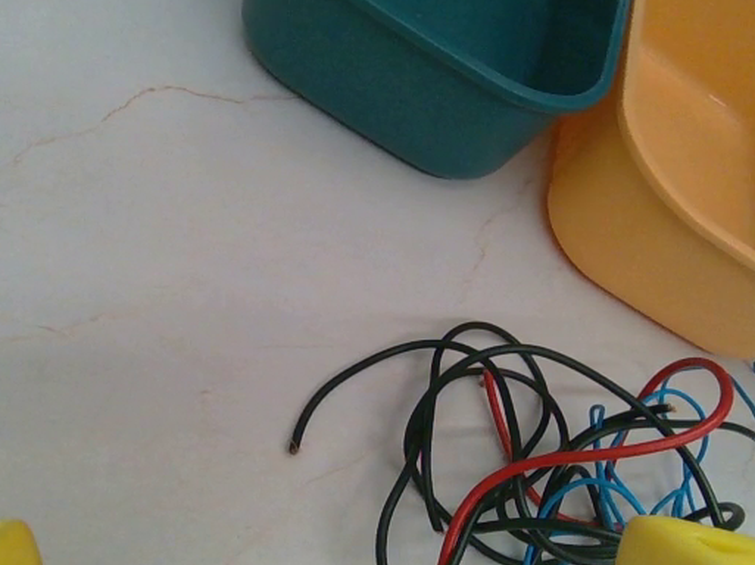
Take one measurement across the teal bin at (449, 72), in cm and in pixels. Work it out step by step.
True size ≈ 13.7 cm
Edge pixels: (278, 79), (611, 79)
Apparent size = 611 - 278 = 333 px
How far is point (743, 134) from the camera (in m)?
0.383
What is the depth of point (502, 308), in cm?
25.1
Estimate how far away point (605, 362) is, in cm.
26.0
